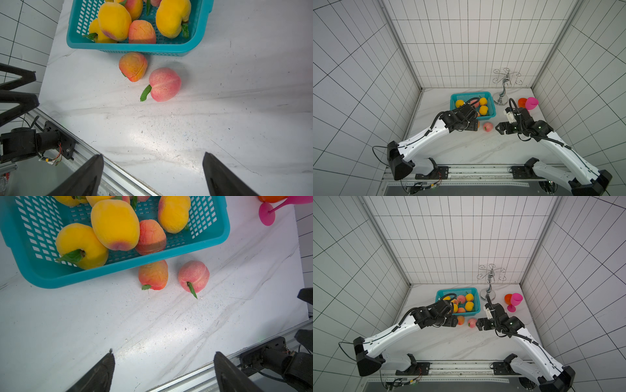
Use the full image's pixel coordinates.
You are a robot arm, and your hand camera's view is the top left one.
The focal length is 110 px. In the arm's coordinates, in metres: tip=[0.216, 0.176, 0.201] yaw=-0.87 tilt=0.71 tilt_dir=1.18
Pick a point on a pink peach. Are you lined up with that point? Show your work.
Pink peach: at (164, 84)
Where the gripper would land, going straight down: (180, 132)
Error right in the image ~ -0.023 m
Error up in the image ~ 0.097 m
Image right, in the arm's axes = (cos(yaw), sin(yaw)) = (cos(-0.87), sin(-0.87)) = (0.645, -0.764)
Image up, in the arm's axes = (-sin(yaw), cos(yaw)) = (0.764, 0.645)
Move = error right * image right + error up * image up = -0.023 * (0.645, -0.764) + 0.097 * (0.764, 0.645) = (0.059, 0.080) m
Target = tip + move = (0.216, 0.176) + (0.059, 0.080) = (0.275, 0.256) m
Length of the move = sqrt(0.059**2 + 0.080**2) = 0.099 m
Lined up (within 0.02 m)? 0.099 >= 0.02, so no
